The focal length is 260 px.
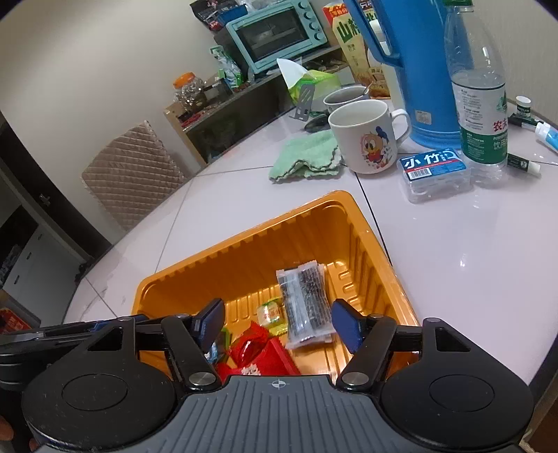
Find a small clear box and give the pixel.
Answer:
(435, 175)

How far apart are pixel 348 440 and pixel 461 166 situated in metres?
0.31

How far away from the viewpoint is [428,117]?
0.949 ft

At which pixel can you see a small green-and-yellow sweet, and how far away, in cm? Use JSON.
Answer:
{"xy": [270, 311], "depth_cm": 25.3}

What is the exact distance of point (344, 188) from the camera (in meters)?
0.35

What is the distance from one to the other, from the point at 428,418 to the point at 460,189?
298 mm

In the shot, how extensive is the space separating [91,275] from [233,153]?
516mm

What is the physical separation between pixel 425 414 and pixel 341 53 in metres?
1.43

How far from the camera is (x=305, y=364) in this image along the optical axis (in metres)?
0.21

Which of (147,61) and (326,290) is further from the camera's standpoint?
(147,61)

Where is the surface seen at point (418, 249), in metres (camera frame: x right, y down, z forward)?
(0.143, 0.009, 0.239)

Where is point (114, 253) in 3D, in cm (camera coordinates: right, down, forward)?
(-42.8, 3.3, 58.2)

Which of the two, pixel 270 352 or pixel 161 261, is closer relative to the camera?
pixel 270 352

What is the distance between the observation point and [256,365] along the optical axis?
20.1 cm

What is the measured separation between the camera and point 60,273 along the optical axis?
81.66 inches

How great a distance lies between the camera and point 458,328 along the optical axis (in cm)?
17.2

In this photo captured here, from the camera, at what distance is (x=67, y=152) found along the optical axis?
3.292 feet

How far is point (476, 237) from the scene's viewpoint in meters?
0.21

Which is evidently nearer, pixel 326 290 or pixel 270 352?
pixel 270 352

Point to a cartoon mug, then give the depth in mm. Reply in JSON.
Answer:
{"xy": [365, 136], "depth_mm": 289}
